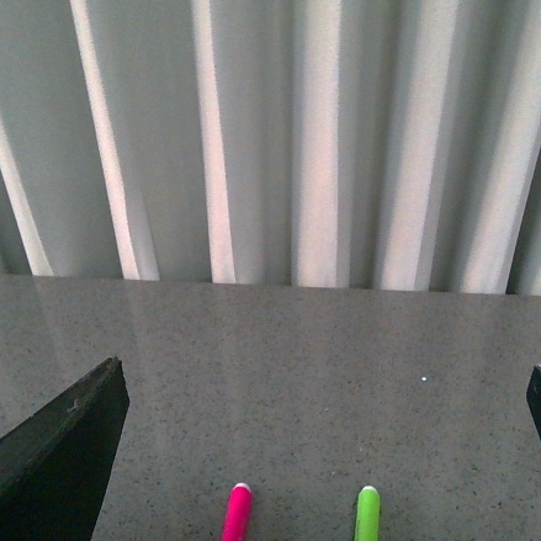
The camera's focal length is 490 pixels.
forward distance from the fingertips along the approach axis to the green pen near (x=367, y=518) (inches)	5.3
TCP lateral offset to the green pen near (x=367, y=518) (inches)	right 2.2
